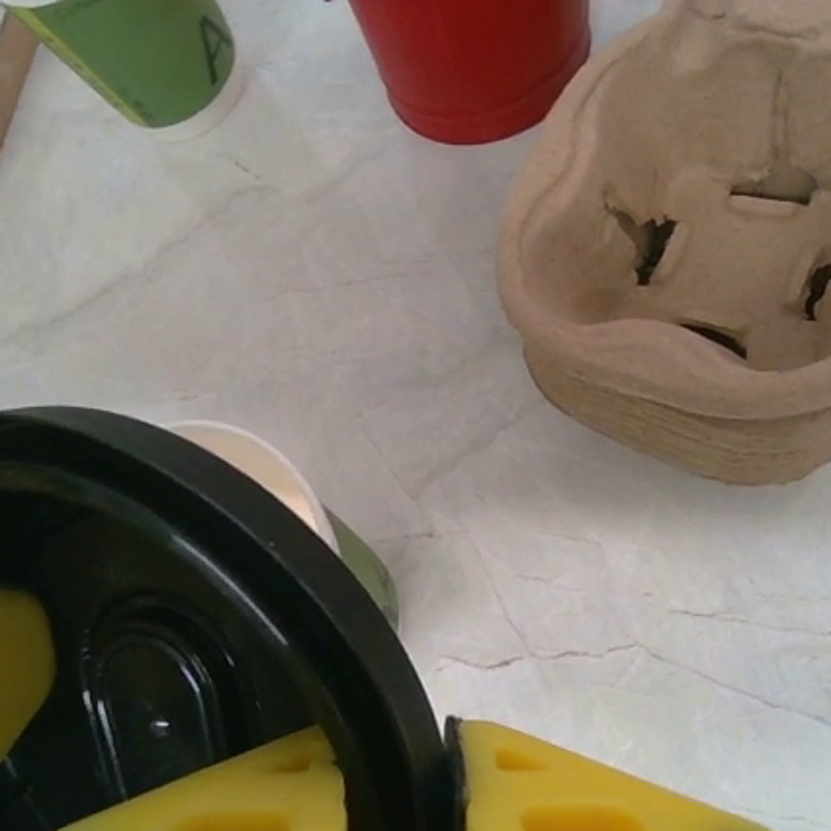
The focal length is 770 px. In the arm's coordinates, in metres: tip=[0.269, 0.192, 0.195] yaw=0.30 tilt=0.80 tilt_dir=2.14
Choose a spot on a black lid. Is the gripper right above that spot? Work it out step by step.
Black lid: at (108, 509)
Spot straight below the gripper: (406, 761)
Gap right in the image ≈ -0.021 m
Gap up in the image ≈ 0.025 m
Image right, in the arm's axes = (cos(yaw), sin(yaw)) = (cos(0.30), sin(0.30)) = (0.955, 0.296)
Image up, in the arm's axes = (-sin(yaw), cos(yaw)) = (-0.296, 0.955)
Move = gap right * image right + gap up * image up = -0.021 * (0.955, 0.296) + 0.025 * (-0.296, 0.955) = (-0.027, 0.018) m
New position = tip + move = (0.269, 0.192) + (-0.027, 0.018) = (0.242, 0.210) m
Length of the move = sqrt((-0.027)^2 + 0.018^2) = 0.032 m
Lined up (within 0.02 m)? 0.032 >= 0.02, so no
